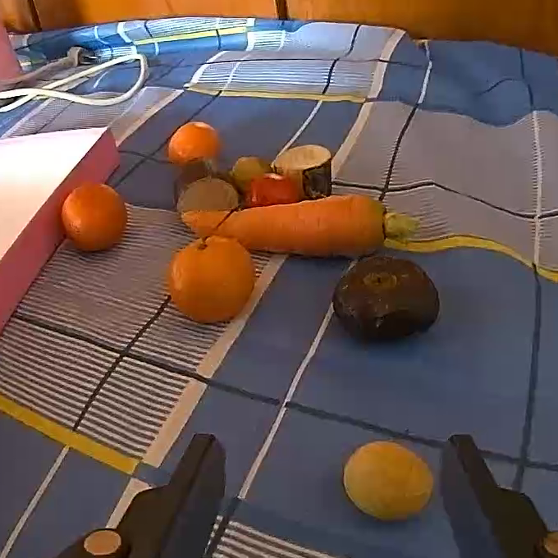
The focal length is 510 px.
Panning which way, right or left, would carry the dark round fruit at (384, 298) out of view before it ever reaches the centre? left
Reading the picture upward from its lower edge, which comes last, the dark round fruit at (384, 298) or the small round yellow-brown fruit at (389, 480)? the dark round fruit
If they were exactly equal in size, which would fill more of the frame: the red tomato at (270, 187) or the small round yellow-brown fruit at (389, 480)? the small round yellow-brown fruit
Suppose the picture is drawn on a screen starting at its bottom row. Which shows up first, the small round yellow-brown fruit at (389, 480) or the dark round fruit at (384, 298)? the small round yellow-brown fruit
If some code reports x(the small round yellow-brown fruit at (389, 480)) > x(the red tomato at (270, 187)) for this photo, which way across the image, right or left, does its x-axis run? right
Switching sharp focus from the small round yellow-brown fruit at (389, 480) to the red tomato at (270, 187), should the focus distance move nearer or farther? farther
